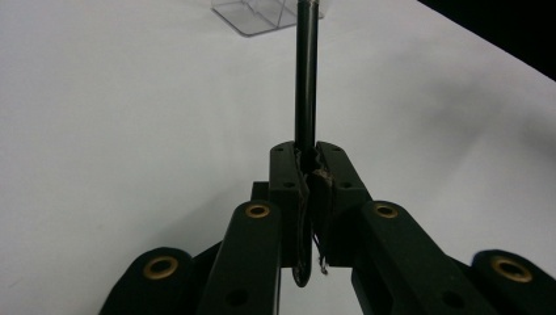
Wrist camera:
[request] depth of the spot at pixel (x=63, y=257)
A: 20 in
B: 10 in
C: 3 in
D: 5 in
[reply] D: 5 in
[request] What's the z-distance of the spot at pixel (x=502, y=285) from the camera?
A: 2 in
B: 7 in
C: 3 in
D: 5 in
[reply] A: 2 in
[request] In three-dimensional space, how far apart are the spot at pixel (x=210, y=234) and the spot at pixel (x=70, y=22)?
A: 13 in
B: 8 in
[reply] B: 8 in
